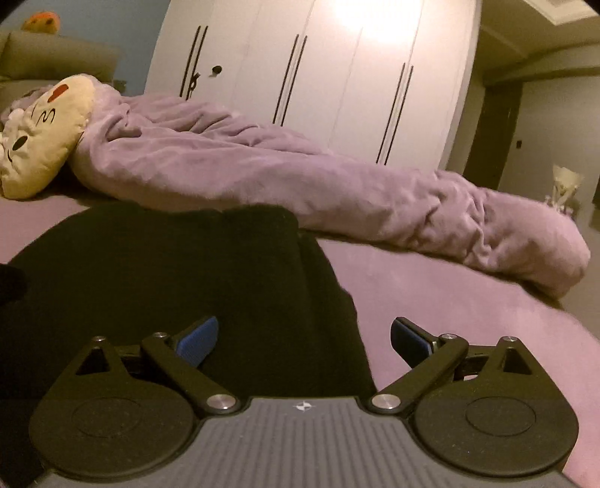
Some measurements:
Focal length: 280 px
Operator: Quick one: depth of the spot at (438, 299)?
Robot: 35.5cm
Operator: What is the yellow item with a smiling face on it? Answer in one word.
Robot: Pillow
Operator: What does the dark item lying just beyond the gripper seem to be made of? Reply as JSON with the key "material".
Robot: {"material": "fabric"}
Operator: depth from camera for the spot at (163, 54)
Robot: 171.5cm
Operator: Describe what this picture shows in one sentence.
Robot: A two-fingered gripper is over a bed with a dark piece of fabric in front of it, a bunched-up pinkish-purple blanket behind, and tall white cabinets in the background.
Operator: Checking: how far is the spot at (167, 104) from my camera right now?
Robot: 74.5cm
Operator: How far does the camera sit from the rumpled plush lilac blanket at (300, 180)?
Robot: 43.0cm
